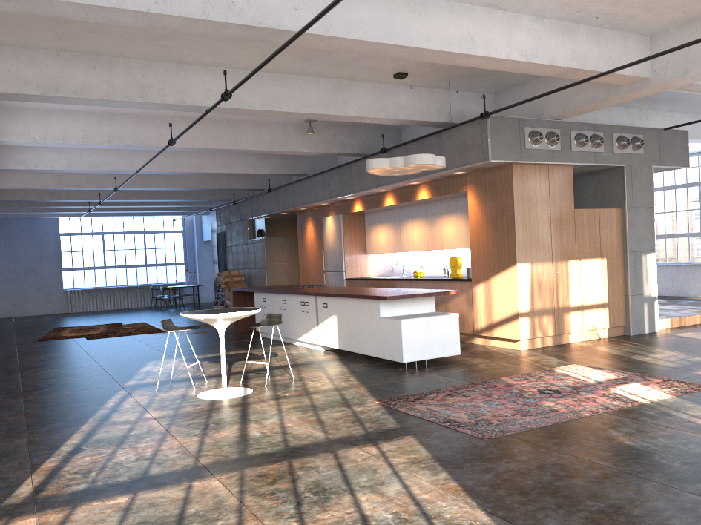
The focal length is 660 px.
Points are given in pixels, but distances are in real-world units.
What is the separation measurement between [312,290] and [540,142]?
4.41 metres

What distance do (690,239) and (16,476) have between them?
16.7 meters

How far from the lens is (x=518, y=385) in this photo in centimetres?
690

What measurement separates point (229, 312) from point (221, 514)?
11.5 feet

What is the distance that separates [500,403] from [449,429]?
0.99m

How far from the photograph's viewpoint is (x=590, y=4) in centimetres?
681

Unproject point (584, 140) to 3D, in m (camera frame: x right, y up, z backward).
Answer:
(3.52, 1.83, -9.80)

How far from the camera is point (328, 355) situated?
395 inches

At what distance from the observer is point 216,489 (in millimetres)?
4293

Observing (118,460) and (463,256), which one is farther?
(463,256)

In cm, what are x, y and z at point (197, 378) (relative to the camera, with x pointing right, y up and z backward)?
(-200, -152, -864)

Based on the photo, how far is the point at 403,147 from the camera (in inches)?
436

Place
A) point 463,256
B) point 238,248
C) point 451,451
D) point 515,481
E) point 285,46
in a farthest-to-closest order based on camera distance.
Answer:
point 238,248
point 463,256
point 285,46
point 451,451
point 515,481

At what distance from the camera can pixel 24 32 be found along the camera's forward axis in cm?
699

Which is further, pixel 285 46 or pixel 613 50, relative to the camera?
pixel 613 50

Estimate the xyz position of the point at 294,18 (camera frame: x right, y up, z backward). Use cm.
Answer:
(-49, 213, -581)

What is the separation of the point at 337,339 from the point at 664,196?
12.0m

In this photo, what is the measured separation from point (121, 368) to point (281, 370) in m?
2.73

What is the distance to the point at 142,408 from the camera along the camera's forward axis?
6.94 meters

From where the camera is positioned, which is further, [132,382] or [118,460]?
[132,382]

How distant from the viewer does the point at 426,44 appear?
6.43 metres

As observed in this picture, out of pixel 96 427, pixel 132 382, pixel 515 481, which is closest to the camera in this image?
pixel 515 481

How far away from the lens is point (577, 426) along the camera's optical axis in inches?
206
